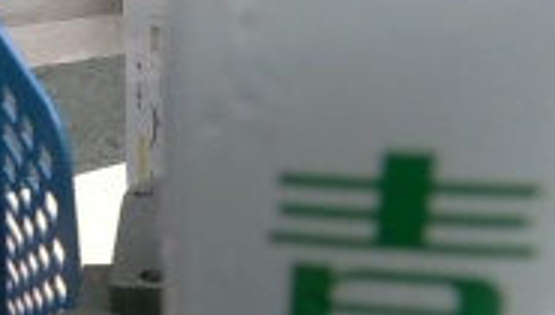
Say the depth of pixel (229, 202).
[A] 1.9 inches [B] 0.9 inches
A
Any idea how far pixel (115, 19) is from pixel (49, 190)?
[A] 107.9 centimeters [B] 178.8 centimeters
B
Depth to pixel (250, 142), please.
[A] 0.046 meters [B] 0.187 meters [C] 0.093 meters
A
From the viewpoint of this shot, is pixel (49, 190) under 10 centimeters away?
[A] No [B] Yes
A
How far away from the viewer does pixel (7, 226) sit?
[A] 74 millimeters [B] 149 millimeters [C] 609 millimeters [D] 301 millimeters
D
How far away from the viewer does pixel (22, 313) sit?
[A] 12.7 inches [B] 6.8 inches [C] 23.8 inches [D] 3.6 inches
A
